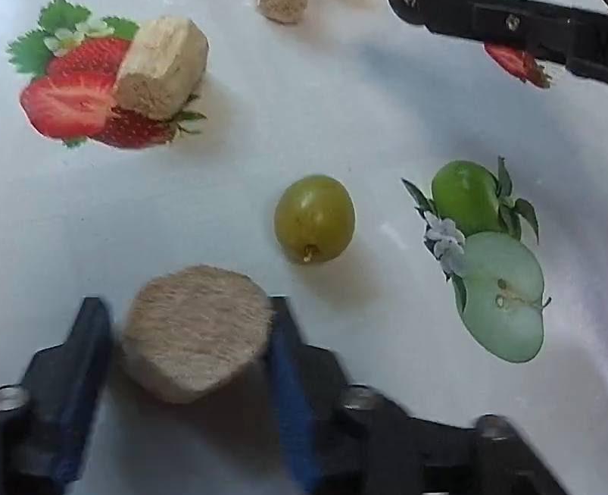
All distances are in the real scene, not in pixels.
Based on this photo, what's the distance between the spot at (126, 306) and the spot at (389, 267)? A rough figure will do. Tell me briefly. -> Around 0.09 metres, point to point.
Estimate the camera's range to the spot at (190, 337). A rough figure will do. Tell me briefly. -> 0.11 metres.
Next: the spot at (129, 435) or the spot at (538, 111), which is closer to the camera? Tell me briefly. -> That's the spot at (129, 435).
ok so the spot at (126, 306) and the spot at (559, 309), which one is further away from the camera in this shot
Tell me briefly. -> I think the spot at (559, 309).
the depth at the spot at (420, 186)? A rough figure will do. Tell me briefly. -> Looks like 0.19 metres.
